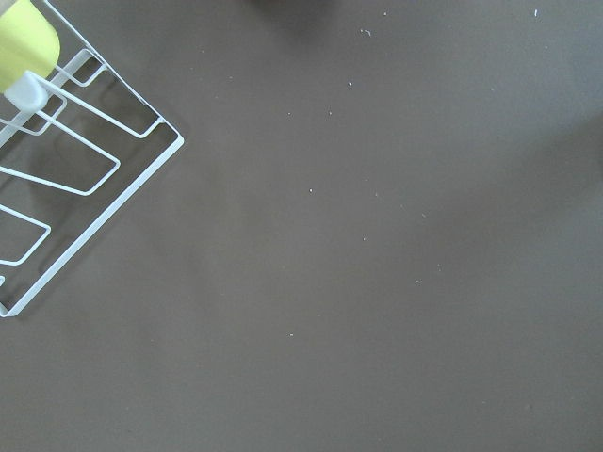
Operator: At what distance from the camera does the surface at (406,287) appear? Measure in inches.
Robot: About 15.6 inches from the camera.
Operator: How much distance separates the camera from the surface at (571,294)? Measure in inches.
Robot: About 15.4 inches from the camera.
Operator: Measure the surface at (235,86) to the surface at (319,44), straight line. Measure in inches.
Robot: It comes to 3.6 inches.
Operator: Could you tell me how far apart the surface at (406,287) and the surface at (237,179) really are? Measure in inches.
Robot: Roughly 7.3 inches.
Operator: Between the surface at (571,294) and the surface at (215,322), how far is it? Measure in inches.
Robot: 12.6 inches
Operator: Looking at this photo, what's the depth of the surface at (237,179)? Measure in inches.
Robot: Roughly 16.2 inches from the viewpoint.
